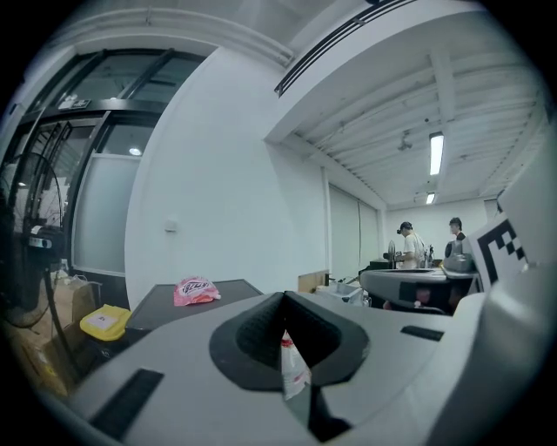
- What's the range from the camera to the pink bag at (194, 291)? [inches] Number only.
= 20.7
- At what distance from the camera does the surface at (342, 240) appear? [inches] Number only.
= 98.1
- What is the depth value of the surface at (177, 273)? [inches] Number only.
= 34.0
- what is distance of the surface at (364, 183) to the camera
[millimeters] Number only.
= 2912
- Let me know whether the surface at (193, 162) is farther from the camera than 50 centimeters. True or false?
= True
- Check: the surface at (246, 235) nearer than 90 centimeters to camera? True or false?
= False
